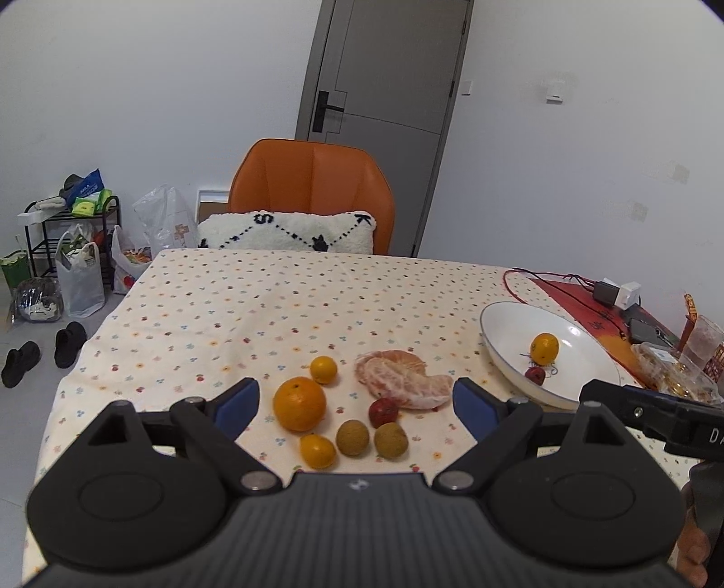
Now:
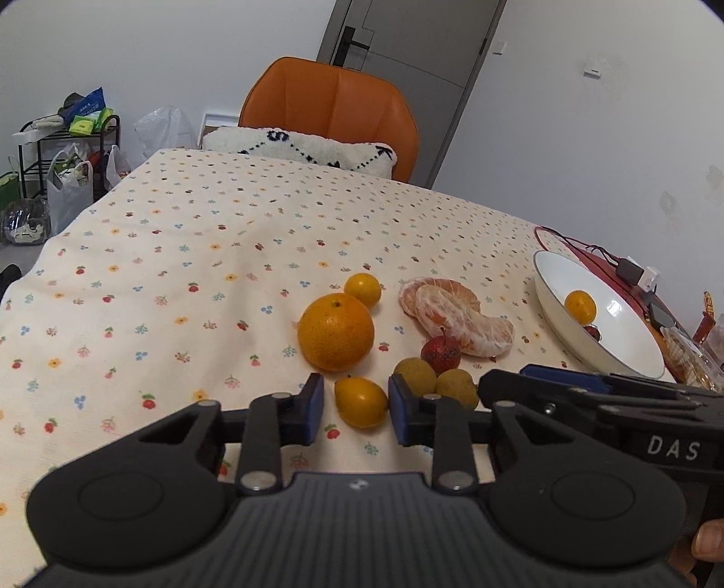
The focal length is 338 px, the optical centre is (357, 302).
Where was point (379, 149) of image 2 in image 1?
[358, 218]
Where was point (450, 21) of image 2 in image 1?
[416, 70]
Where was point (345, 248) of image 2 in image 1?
[315, 332]
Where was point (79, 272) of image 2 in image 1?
[114, 369]
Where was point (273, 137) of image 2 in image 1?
[259, 220]
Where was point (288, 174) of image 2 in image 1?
[270, 266]
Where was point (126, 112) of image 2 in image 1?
[124, 193]
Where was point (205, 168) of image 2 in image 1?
[200, 268]
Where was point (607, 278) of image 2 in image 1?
[580, 307]
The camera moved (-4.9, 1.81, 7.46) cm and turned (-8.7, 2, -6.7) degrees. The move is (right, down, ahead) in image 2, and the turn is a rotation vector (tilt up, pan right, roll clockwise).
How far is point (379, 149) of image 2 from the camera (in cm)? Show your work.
Match in image 1: (358, 218)
Lens distortion: too large to triangulate
Depth by eye ≈ 79.7 cm
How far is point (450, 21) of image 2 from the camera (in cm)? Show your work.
Match in image 1: (416, 70)
Lens distortion: too large to triangulate
Depth by eye ≈ 130.0 cm
